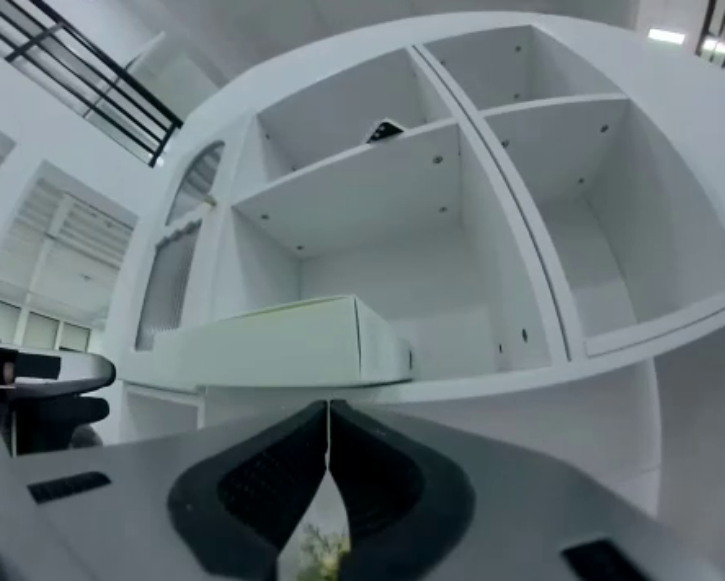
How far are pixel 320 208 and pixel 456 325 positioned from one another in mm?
309

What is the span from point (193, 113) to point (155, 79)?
1.42 m

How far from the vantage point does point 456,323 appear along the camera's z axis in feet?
1.37

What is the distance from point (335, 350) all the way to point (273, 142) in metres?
0.61

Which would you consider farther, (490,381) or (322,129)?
(322,129)

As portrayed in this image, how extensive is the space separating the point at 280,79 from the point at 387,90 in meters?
1.18

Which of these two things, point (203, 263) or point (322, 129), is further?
point (322, 129)

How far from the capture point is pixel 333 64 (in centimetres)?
95.0

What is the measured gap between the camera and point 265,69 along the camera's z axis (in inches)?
53.81

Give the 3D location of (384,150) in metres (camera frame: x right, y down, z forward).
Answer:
(0.034, -0.192, 0.312)

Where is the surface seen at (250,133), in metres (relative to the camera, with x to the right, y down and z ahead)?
(-0.245, -0.357, 0.456)

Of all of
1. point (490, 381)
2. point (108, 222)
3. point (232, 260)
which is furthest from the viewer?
point (108, 222)

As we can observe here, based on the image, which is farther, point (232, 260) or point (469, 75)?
point (469, 75)

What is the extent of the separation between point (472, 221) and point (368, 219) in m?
0.18

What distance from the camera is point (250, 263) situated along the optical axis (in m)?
0.40

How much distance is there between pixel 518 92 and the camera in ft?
1.50

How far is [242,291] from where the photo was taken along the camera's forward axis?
373 millimetres

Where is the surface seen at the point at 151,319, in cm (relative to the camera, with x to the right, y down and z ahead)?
(-38.8, 5.8, 35.9)

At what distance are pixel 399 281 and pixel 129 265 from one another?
147.2 centimetres

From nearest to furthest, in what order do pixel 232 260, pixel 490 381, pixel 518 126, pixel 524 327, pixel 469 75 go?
pixel 490 381 → pixel 524 327 → pixel 518 126 → pixel 232 260 → pixel 469 75

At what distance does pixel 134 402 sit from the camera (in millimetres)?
345

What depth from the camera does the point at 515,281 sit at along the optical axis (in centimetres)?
24.1

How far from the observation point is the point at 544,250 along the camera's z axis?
0.656 ft
